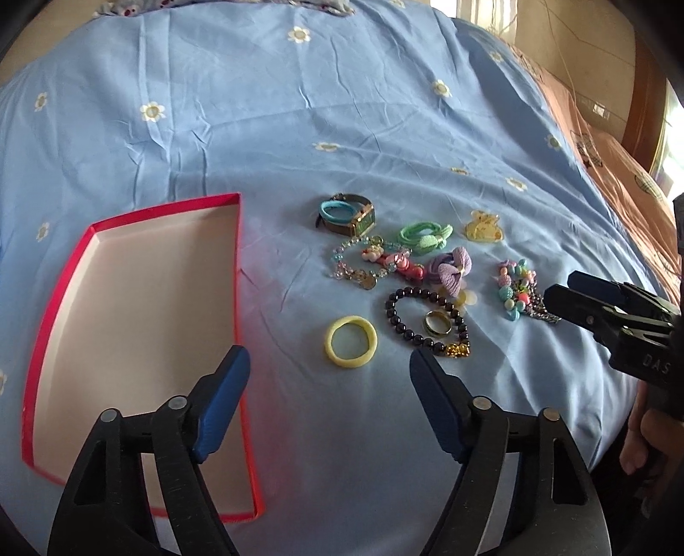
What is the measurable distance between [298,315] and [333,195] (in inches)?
6.41

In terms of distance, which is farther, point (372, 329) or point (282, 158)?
point (282, 158)

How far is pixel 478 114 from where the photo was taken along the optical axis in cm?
45.5

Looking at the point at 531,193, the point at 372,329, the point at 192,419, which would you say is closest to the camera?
the point at 192,419

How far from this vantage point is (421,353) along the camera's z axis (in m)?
0.104

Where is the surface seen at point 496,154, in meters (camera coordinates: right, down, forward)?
(0.374, -0.285, 0.456)

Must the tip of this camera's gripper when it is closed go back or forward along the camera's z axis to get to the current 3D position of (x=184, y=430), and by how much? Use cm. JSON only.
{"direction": "back", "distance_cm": 6.9}

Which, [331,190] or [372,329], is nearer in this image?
[372,329]

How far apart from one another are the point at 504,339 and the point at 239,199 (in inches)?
11.00

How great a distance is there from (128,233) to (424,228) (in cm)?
33.4

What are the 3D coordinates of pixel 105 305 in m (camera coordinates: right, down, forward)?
(-0.216, 0.023, 0.185)

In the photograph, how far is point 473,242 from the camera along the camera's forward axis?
0.249 m

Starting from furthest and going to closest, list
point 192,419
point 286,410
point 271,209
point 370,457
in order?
point 271,209, point 286,410, point 370,457, point 192,419

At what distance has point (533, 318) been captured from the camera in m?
0.182

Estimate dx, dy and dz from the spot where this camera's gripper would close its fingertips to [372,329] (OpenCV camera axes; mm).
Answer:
(30, -1, 47)

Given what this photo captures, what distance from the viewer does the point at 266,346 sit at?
0.577ft

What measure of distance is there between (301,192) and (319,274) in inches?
4.97

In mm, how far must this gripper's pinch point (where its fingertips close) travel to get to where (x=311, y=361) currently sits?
42

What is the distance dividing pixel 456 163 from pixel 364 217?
0.263 metres

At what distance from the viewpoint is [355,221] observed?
245 millimetres

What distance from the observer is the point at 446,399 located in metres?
0.075

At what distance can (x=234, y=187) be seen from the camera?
308 mm

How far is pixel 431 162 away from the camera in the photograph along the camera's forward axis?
368 mm

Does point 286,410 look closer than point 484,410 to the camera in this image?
No

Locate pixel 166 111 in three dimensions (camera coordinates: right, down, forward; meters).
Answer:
(-0.285, -0.297, 0.323)

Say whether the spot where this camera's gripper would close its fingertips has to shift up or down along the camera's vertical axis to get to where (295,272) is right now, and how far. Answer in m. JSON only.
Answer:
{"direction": "up", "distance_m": 0.043}

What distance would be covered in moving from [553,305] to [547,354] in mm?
63
